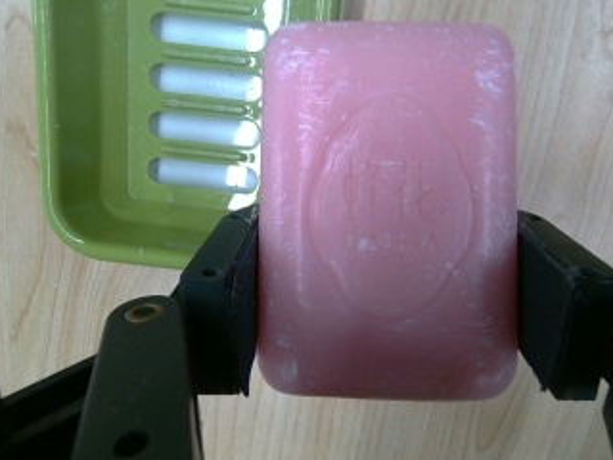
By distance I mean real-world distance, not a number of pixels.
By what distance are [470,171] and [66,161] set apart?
0.425 ft

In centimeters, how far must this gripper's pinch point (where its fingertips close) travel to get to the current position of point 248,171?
6.9

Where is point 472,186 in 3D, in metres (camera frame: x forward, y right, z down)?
(0.069, 0.028, -0.007)

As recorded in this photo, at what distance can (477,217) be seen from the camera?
0.070 metres

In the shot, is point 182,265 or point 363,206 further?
point 182,265

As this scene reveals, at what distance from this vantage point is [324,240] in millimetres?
70

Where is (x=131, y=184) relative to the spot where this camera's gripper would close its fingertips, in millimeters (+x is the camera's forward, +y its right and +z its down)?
(49, -84, -25)

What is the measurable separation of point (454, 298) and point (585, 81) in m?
0.132

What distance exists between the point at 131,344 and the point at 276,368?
0.024 metres

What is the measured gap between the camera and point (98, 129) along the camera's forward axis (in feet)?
0.501

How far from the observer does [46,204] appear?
0.141m

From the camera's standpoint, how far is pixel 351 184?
69 mm

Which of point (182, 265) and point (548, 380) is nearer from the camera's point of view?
point (548, 380)

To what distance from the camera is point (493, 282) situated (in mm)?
70

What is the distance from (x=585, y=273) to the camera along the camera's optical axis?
6.0 centimetres

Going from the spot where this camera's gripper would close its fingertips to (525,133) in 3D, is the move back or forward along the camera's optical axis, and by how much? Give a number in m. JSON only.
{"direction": "forward", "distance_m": 0.044}

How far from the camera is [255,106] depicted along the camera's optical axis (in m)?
0.155

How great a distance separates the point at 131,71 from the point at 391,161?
124 mm

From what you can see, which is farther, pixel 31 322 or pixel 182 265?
pixel 31 322

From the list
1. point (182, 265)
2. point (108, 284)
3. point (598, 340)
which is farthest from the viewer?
point (108, 284)

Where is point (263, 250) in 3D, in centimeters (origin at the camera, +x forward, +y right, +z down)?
(7.5, -0.7, 0.4)

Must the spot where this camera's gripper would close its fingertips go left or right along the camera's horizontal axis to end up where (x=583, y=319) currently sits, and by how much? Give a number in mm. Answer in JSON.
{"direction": "right", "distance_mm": 24}

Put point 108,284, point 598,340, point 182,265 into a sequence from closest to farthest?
point 598,340 < point 182,265 < point 108,284

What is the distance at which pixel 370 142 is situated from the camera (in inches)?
2.71

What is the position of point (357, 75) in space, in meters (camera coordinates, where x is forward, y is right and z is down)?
(0.070, 0.009, -0.026)

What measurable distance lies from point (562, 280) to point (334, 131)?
43 mm

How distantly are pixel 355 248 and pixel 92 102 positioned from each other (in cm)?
12.3
